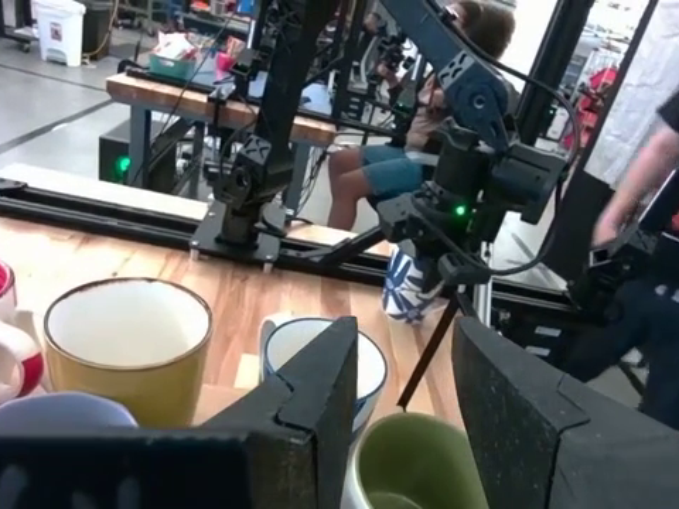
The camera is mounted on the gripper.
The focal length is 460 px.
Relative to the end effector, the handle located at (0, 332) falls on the left.
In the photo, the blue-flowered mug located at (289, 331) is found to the left of the gripper.
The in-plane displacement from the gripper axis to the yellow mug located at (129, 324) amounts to 17.0 cm left and 8.8 cm down.
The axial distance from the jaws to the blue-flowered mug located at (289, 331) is 19.4 cm.
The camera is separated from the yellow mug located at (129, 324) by 30.1 cm.
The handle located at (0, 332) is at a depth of 27.9 cm.
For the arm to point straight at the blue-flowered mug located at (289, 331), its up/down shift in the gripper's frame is 10.6 cm down.
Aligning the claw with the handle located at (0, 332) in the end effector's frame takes 23.8 cm left and 8.3 cm down.
